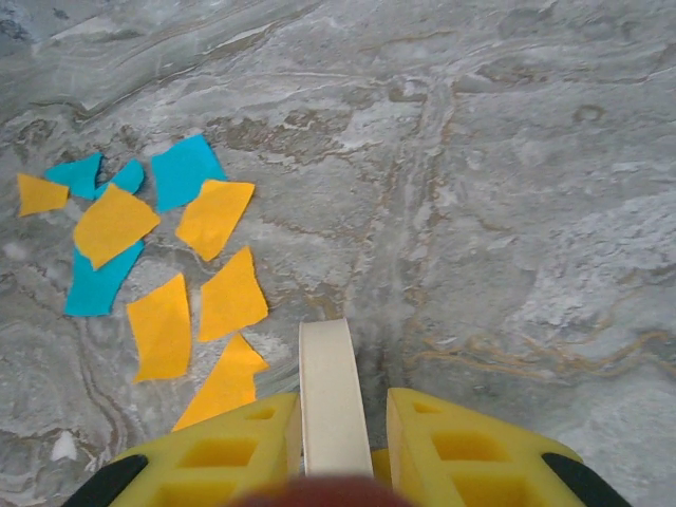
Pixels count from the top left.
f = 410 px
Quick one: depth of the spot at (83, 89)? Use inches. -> roughly 15.3in
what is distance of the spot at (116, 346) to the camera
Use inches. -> roughly 11.0in
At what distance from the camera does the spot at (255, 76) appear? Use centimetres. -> roughly 31.6cm
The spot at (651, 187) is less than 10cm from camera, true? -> no
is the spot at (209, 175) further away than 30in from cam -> no
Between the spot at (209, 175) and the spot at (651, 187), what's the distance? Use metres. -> roughly 0.266m
